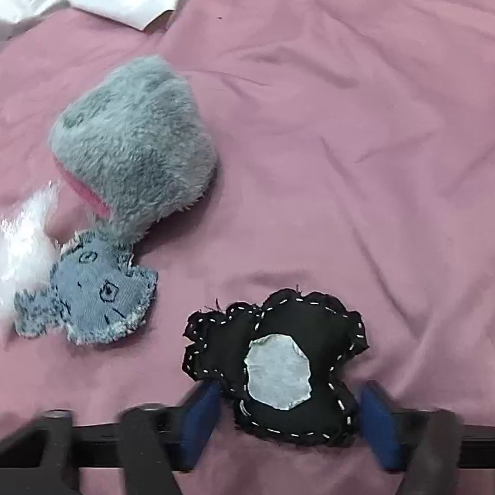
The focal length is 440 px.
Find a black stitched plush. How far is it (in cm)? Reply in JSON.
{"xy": [284, 372], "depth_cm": 13.0}
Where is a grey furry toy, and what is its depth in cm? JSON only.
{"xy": [135, 144], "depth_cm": 16.7}
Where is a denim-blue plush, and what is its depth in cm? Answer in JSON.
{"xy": [91, 296], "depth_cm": 18.2}
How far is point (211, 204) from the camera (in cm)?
21.0
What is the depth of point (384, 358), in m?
0.152
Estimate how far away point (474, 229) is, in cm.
15.5
